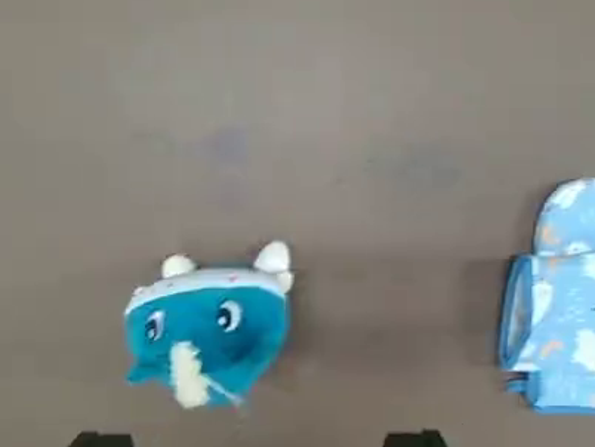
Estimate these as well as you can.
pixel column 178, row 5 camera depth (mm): 591
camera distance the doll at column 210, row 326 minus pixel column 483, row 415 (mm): -199
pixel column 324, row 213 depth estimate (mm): 616
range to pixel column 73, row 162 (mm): 604
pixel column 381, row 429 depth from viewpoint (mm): 644
